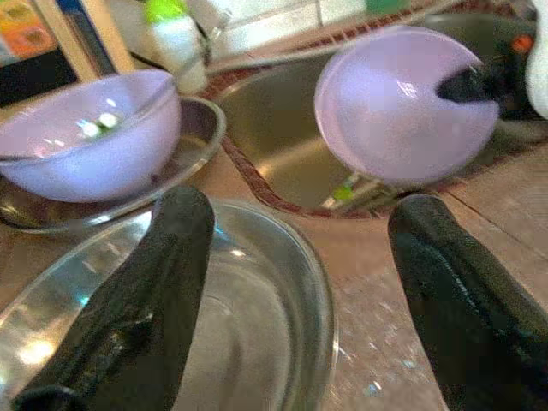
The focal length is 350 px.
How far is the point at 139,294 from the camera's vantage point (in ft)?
0.202

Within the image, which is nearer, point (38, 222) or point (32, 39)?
point (38, 222)

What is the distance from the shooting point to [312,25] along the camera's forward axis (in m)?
0.541

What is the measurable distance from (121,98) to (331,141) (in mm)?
193

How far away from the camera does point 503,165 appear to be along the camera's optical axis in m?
0.215

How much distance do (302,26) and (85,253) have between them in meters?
0.489

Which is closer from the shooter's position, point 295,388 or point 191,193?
point 191,193

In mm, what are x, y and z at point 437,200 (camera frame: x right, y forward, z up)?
(44, 94, 2)

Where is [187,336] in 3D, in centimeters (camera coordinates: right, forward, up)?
(-1.9, 7.6, -2.9)

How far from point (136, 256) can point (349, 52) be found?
0.957 feet

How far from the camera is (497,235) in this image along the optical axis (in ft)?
0.577

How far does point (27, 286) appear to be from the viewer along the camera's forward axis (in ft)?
0.575

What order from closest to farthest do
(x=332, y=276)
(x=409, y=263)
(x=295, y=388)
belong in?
(x=409, y=263)
(x=295, y=388)
(x=332, y=276)

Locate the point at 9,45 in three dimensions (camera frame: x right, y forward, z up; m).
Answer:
(-0.218, 0.282, 0.133)

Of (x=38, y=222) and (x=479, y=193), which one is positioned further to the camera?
(x=38, y=222)

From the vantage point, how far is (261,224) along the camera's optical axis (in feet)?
0.583

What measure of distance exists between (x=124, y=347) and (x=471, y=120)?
0.285m

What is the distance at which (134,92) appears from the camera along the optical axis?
0.306 meters

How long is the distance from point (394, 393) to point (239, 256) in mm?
100

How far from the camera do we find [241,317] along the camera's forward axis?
17.1 cm

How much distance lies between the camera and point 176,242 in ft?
0.246

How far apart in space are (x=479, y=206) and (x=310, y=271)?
0.115 meters

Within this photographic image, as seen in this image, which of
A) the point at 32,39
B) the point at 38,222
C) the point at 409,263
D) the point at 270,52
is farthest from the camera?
the point at 270,52
